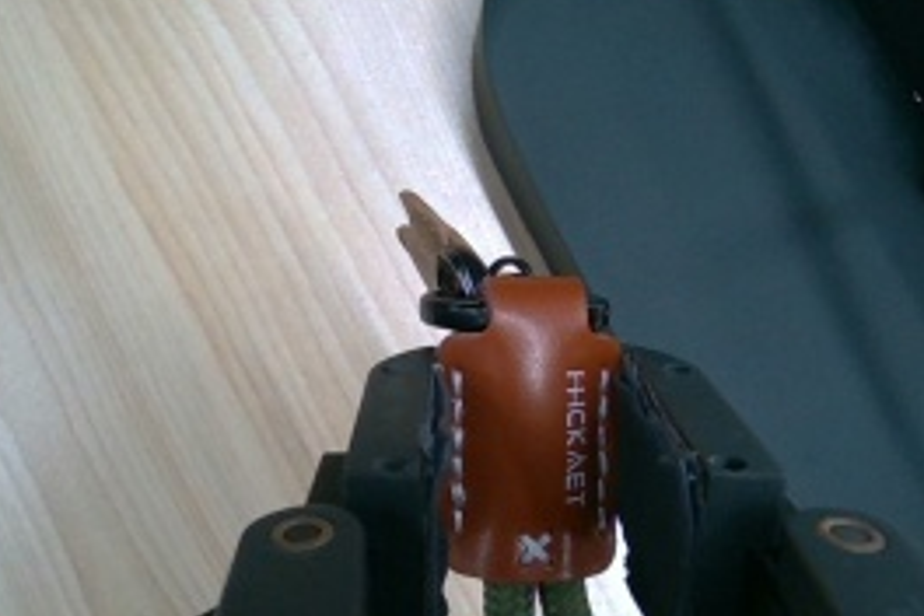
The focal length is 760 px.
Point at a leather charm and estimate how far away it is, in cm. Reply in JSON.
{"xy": [530, 372], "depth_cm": 8.3}
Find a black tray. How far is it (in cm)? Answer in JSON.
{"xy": [740, 99], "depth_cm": 26.6}
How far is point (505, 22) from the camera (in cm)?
26.0
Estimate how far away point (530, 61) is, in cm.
26.0
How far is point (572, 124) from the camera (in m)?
0.259
